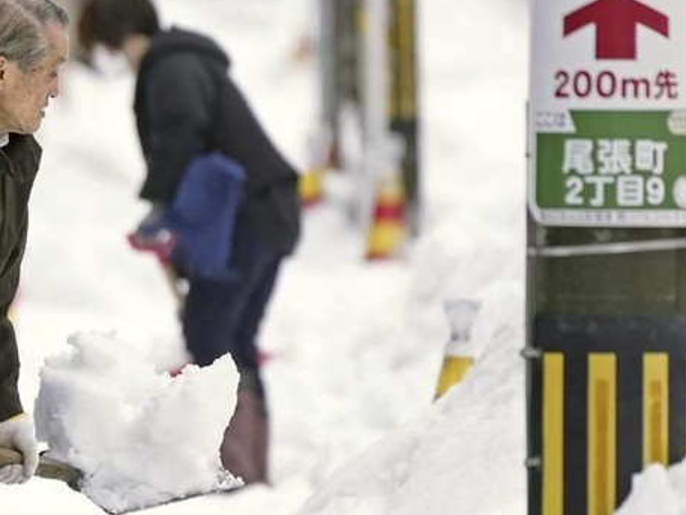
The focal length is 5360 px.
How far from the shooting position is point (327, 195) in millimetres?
35941

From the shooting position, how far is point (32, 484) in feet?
56.9

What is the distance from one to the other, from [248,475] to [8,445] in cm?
741

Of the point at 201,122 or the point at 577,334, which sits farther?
the point at 201,122

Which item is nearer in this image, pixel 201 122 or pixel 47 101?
pixel 47 101

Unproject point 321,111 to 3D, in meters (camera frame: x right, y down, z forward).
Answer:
(-0.15, -1.02, 37.38)

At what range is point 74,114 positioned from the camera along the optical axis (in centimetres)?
4179

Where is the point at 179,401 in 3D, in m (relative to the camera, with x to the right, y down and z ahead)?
(-0.34, 0.30, 11.17)

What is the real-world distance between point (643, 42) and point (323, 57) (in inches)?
1097

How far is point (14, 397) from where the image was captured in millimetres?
11131

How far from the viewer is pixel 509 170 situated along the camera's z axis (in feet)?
125

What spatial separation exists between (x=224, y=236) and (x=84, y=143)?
2097cm

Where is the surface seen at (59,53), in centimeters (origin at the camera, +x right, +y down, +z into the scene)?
(-55, -40, 1038)

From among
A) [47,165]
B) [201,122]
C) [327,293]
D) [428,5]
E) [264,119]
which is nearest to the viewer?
[201,122]

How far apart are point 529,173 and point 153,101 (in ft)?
27.8

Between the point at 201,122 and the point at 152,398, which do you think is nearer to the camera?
the point at 152,398

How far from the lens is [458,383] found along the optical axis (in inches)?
591

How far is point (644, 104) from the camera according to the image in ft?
30.0

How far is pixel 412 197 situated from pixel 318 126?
503 centimetres

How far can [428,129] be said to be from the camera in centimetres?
4177

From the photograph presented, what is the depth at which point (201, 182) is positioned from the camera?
17.7 metres

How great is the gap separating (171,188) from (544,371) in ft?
28.0

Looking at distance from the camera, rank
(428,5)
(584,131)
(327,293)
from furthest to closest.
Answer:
(428,5), (327,293), (584,131)
